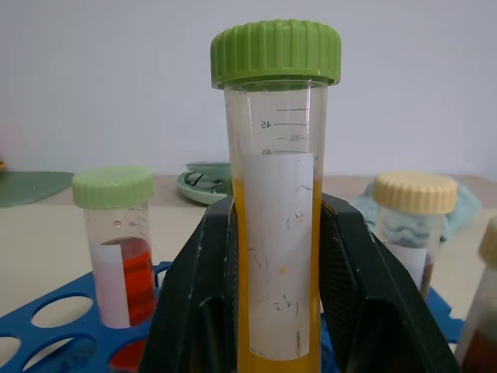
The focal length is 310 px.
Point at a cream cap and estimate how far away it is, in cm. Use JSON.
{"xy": [401, 190], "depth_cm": 14.2}
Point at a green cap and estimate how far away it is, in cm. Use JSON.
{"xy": [265, 48], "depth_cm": 6.8}
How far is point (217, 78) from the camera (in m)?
0.077
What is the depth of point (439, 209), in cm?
13.6
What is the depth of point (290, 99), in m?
0.073
